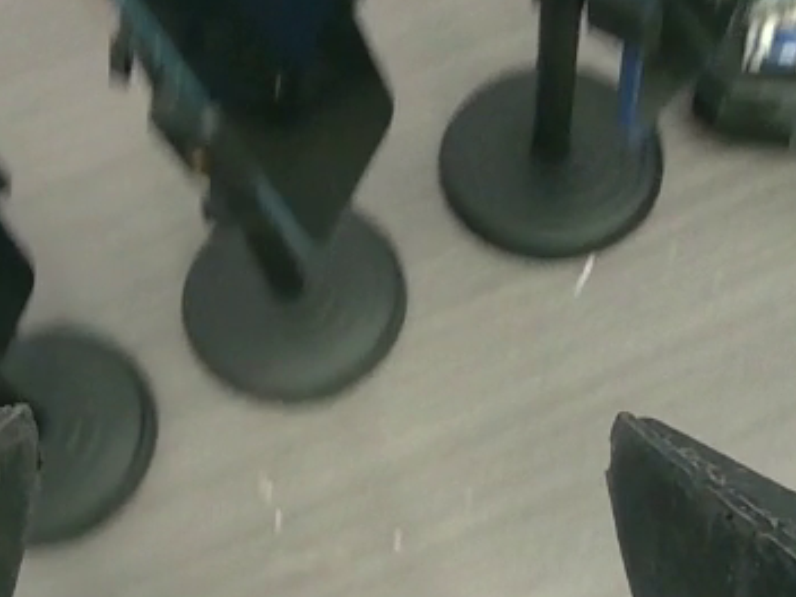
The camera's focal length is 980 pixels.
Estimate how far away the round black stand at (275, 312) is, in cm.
48.3
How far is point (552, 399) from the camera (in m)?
0.46
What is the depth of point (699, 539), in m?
0.11
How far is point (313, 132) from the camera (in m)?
0.33
